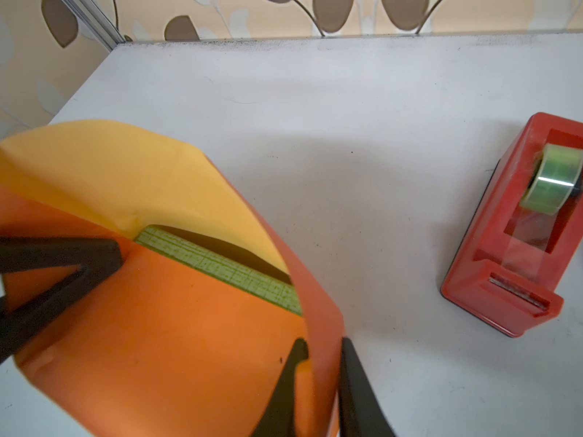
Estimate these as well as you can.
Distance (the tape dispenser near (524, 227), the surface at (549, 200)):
2.2 centimetres.
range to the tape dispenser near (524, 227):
15.3 centimetres.
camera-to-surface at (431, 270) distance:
20.8 centimetres.
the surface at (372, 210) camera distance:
24.9 centimetres.
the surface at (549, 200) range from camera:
14.5 centimetres.
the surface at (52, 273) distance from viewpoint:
13.9 centimetres.
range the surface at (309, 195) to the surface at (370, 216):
7.4 centimetres.
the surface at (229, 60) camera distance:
45.0 centimetres.
